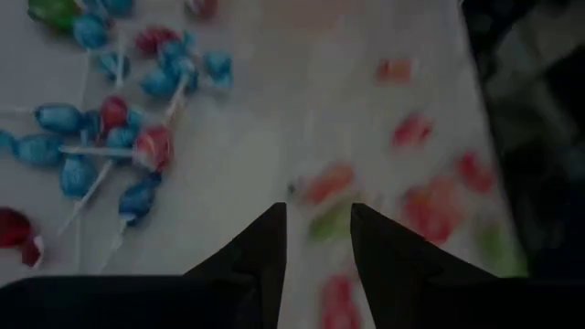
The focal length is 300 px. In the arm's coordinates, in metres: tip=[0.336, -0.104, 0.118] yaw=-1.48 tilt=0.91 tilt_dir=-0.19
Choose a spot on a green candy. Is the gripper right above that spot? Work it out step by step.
Green candy: at (56, 19)
Where the gripper would land: (254, 271)
Error right in the image ≈ -0.167 m
Error up in the image ≈ 0.167 m
Image right, in the arm's axes = (cos(yaw), sin(yaw)) = (cos(-1.48), sin(-1.48)) = (0.091, -0.996)
Image up, in the arm's axes = (-sin(yaw), cos(yaw)) = (0.996, 0.091)
Move = error right × image right + error up × image up = -0.167 × (0.091, -0.996) + 0.167 × (0.996, 0.091) = (0.151, 0.182) m
Goal = tip + move = (0.336, -0.104) + (0.151, 0.182) = (0.487, 0.078) m
Length of the move = √(0.151² + 0.182²) = 0.236 m
Lined up (within 0.02 m)? 0.236 ≥ 0.02, so no
